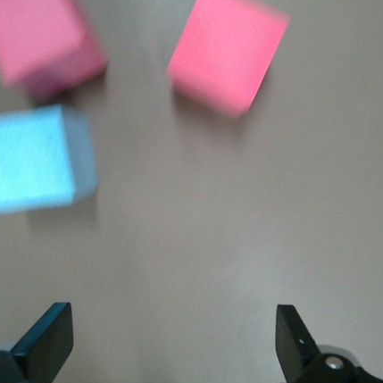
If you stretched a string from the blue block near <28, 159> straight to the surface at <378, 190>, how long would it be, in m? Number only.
0.285
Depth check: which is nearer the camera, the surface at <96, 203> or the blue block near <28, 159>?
blue block near <28, 159>
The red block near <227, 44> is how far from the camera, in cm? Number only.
22.7
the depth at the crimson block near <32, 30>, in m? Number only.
0.226
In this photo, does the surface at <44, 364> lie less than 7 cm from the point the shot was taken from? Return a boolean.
False
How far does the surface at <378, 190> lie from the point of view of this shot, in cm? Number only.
30.2
